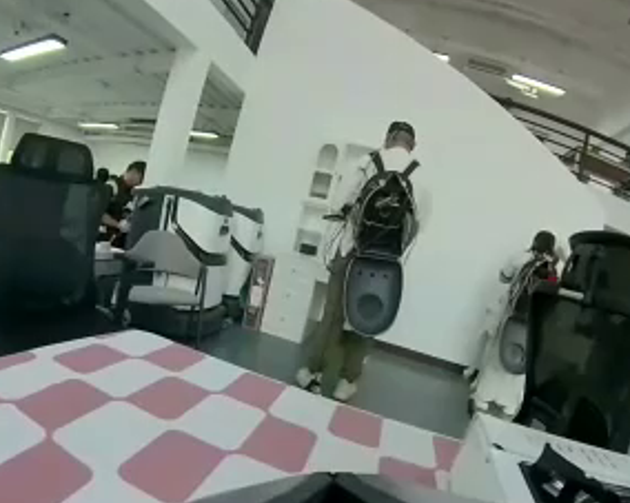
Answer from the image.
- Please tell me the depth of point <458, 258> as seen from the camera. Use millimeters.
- Approximately 3045 millimeters
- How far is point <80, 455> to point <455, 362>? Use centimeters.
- Approximately 336.6 centimeters
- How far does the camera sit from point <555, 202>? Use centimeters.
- Approximately 287.9 centimeters
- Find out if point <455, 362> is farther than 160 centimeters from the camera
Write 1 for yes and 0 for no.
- 1
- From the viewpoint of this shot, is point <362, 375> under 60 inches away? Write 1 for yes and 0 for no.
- 0
